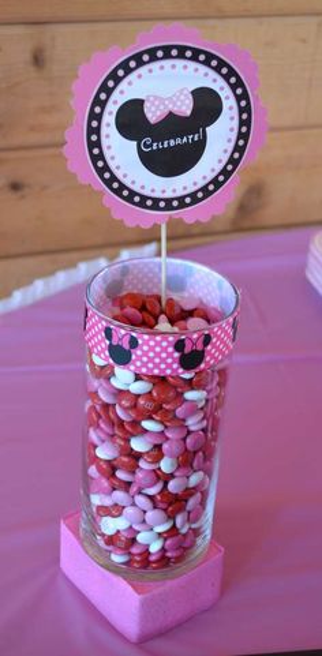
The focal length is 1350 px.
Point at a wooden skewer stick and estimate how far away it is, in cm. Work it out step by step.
Location: (163, 263)
Edges: (163, 307), (164, 224)
Span in the image = sqrt((164 - 163)^2 + (307 - 224)^2) = 83 px
Real span ≈ 4.9 cm
Depth = focal length * real span / span in the image = 1350 * 4.9 / 83 = 79.7 cm
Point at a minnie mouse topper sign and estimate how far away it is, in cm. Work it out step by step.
Location: (165, 126)
Edges: (98, 190), (244, 51)
Span in the image = sqrt((244 - 98)^2 + (190 - 51)^2) = 202 px
Real span ≈ 11.3 cm
Depth = focal length * real span / span in the image = 1350 * 11.3 / 202 = 75.5 cm
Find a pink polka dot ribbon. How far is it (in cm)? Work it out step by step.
Location: (160, 345)
Edges: (86, 343), (231, 349)
Span in the image = sqrt((231 - 86)^2 + (349 - 343)^2) = 145 px
Real span ≈ 8.0 cm
Depth = focal length * real span / span in the image = 1350 * 8.0 / 145 = 74.5 cm
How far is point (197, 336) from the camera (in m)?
0.745
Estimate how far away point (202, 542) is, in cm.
81.9
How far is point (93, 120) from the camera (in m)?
0.747
